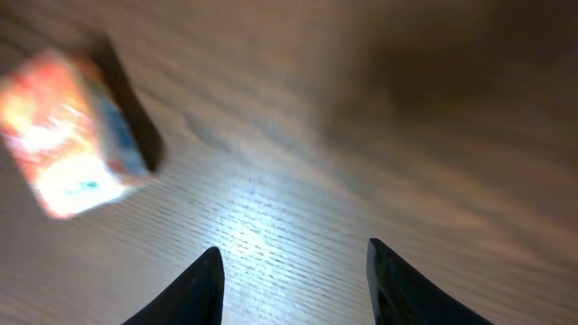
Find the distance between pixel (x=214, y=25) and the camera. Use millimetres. 157
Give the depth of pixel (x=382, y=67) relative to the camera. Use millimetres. 146
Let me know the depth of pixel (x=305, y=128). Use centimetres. 15.9
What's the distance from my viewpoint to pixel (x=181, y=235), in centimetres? 18.6
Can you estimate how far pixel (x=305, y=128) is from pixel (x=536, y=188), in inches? 4.7
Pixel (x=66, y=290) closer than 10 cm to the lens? no
